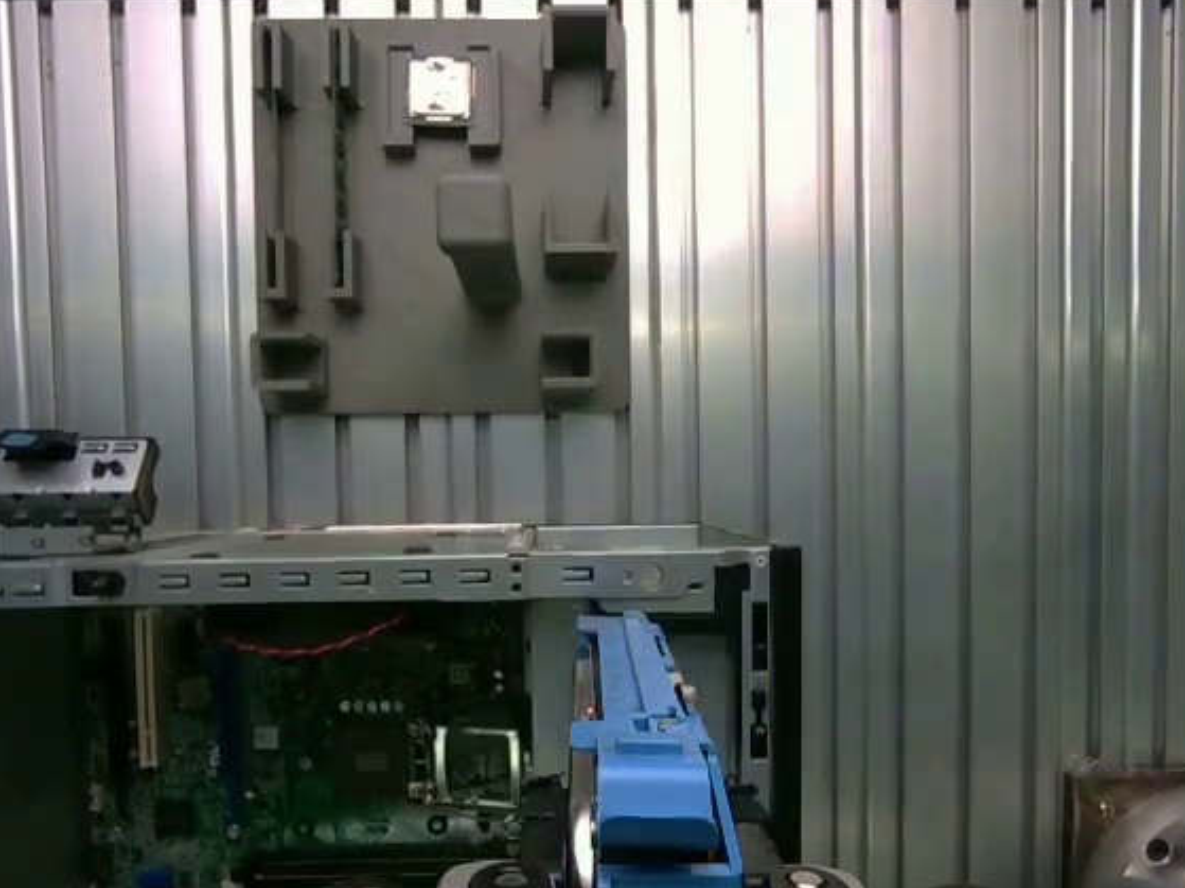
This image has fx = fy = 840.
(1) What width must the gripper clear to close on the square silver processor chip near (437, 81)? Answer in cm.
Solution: 3.3 cm
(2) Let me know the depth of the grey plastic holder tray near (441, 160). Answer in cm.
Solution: 46.0 cm
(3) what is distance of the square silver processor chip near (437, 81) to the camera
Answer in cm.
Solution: 44.7 cm
